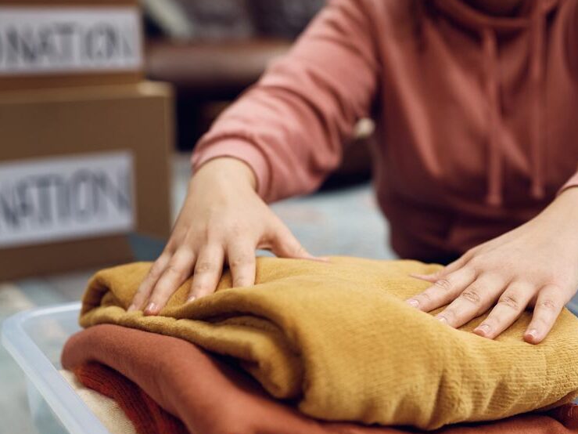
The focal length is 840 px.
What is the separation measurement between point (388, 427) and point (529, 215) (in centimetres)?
56

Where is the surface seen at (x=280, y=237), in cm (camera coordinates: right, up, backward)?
(-1, -2, -66)

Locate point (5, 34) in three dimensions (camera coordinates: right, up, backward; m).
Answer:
(-0.46, 0.30, -1.41)

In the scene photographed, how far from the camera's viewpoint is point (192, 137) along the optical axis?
2.81 meters

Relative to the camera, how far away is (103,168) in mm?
1494

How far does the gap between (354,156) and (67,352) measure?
1.67 metres

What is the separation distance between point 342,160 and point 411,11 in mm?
1187

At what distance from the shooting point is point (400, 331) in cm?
43

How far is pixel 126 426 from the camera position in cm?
50

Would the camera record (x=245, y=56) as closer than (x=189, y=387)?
No

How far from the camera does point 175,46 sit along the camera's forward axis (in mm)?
2739

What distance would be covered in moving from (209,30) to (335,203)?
1.59 metres

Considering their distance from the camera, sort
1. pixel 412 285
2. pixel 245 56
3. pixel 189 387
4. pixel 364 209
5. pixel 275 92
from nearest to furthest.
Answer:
pixel 189 387 < pixel 412 285 < pixel 275 92 < pixel 364 209 < pixel 245 56

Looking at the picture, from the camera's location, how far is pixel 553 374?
0.46 meters

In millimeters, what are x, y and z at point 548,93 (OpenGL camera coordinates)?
(283, 135, -899)

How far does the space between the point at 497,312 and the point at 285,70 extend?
19.0 inches

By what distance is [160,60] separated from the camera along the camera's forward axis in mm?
2648

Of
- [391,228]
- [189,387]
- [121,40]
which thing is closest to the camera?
[189,387]

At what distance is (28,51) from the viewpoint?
143 cm

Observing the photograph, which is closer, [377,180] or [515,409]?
[515,409]

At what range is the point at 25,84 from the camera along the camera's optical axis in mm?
1434

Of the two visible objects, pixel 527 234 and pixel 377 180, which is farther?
pixel 377 180

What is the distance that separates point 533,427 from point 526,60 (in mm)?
540
